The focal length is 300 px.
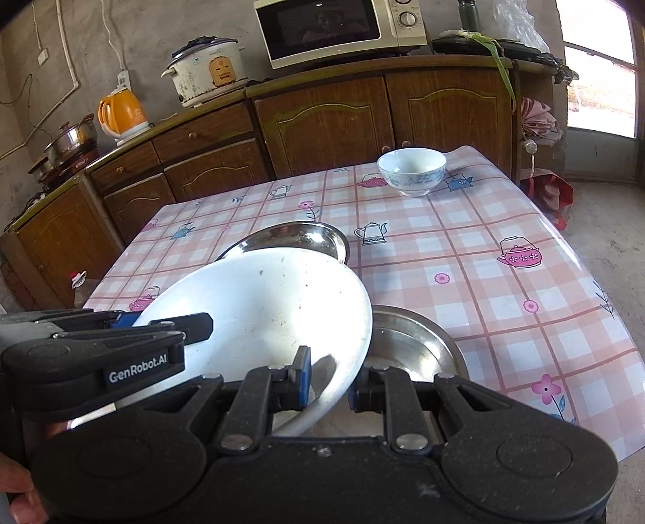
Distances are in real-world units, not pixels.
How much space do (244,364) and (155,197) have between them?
1040mm

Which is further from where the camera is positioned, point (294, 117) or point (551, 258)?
point (294, 117)

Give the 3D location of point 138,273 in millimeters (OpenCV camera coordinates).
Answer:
(-392, -19, 552)

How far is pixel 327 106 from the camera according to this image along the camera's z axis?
73.0 centimetres

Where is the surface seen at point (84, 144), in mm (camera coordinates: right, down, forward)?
(-1106, -643, 953)

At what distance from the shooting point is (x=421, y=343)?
0.255m

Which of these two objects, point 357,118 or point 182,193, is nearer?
point 357,118

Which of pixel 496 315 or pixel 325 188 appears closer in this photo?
pixel 496 315

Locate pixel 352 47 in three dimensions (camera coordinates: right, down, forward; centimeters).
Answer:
(8.5, -67.2, 66.1)

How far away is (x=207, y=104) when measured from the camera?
747 millimetres

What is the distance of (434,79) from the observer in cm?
63.3

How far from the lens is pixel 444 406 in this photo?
0.237ft

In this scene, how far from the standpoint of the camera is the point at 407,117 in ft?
2.370

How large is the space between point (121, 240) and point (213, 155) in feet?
2.140

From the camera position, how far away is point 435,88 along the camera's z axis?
65.1 cm

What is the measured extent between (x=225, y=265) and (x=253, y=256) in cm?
2.1

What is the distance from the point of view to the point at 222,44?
760 millimetres

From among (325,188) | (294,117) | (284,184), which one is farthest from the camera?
(294,117)

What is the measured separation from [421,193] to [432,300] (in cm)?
26.1

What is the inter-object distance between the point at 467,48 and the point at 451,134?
28.5cm

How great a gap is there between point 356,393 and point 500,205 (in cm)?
46.9

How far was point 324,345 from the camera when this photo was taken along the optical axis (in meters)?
0.162

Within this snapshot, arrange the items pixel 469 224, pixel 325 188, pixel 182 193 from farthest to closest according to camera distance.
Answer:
1. pixel 182 193
2. pixel 325 188
3. pixel 469 224
